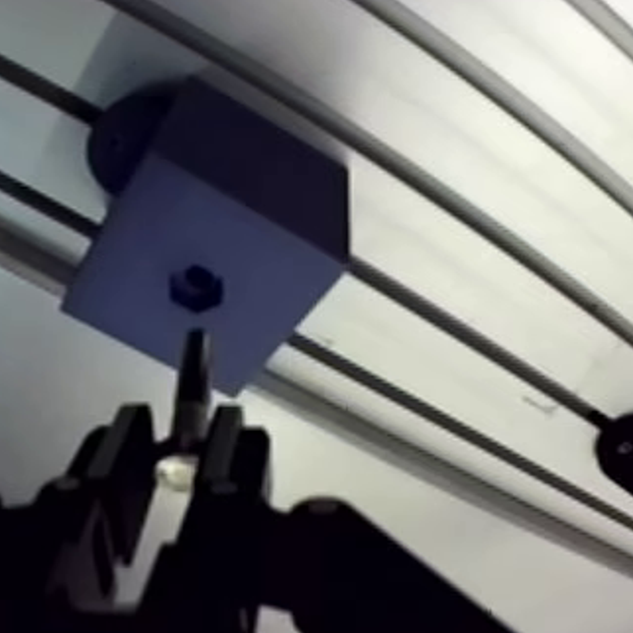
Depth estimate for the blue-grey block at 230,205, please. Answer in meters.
Estimated at 0.230 meters.
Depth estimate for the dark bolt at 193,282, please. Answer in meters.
Estimated at 0.259 meters.
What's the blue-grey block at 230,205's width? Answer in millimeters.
Roughly 74 millimeters.
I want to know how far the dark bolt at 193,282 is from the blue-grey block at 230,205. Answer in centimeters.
The distance is about 3.9 centimeters.
